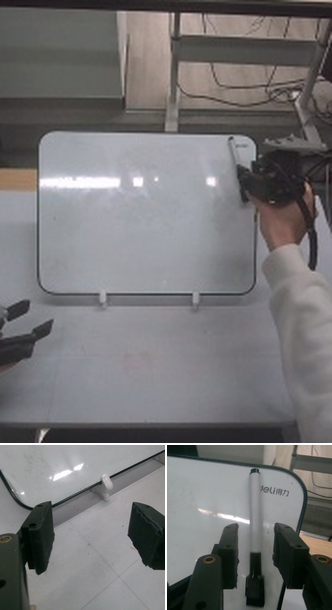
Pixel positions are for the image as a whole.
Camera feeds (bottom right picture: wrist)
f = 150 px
how far away is the marker at <255, 514> from the camera in this shot
I need it in cm. Just the number.
13.6
Checking: how far is the surface at <193, 467> from my camera right now? I need it in cm. Just the number.
16.1
Measure how far the marker at <255, 514> and the surface at <319, 573> are from each other. I need it in cm. Just the number.
8.4
